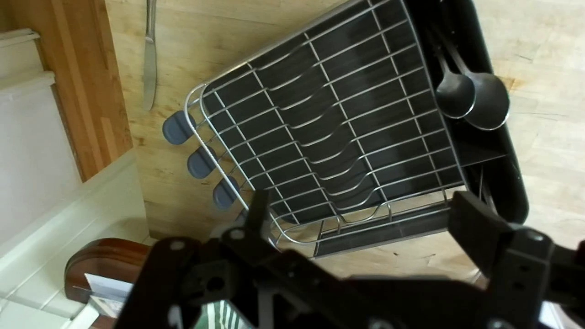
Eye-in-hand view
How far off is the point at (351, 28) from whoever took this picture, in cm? About 42.8 cm from the camera.
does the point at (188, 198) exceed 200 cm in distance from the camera No
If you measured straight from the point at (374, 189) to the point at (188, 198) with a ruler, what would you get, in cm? The distance is about 42.5 cm.
